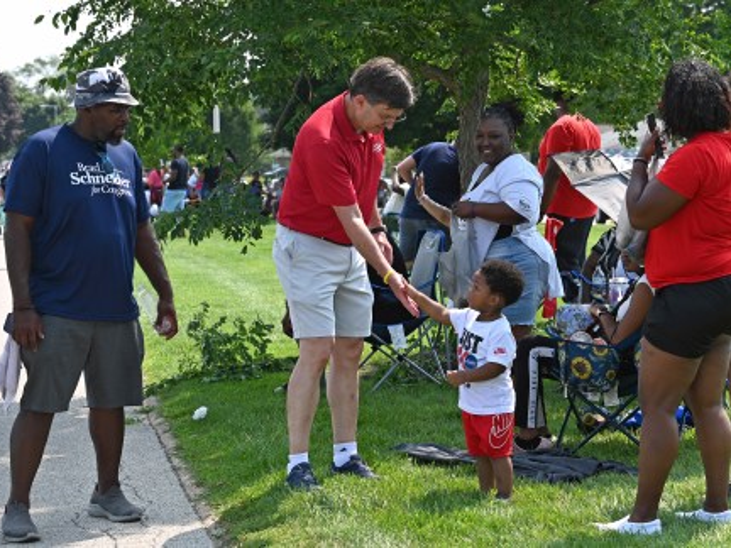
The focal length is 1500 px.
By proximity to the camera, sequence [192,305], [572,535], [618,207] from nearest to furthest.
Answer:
[572,535], [618,207], [192,305]

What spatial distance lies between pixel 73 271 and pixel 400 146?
4169 cm

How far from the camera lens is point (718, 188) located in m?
5.81

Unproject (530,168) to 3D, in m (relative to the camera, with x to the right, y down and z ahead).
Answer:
(0.92, -0.59, 8.41)

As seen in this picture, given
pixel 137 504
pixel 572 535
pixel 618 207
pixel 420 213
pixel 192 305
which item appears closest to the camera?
pixel 572 535

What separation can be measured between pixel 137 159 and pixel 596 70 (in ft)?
15.4

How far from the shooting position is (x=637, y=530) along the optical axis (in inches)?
235

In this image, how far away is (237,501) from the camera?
7003 mm

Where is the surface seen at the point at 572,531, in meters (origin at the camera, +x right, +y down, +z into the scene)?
(0.84, 1.04, 6.07)

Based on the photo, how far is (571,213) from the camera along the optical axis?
10.8 metres

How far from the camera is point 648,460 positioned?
595cm

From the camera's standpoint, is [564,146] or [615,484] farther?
[564,146]

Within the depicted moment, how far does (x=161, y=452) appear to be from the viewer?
8.51 meters

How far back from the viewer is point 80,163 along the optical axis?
20.7 ft

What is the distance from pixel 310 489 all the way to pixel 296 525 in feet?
1.87

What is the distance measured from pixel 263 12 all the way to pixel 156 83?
3.08ft

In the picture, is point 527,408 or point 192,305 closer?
point 527,408

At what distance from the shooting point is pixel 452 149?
10733 millimetres

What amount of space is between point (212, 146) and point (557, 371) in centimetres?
372

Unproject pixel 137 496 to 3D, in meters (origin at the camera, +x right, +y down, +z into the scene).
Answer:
(-1.10, 1.08, 7.32)

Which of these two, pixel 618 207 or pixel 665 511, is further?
pixel 618 207

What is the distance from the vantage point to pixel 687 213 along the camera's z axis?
19.1 feet

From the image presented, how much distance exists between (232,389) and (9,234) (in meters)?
4.35
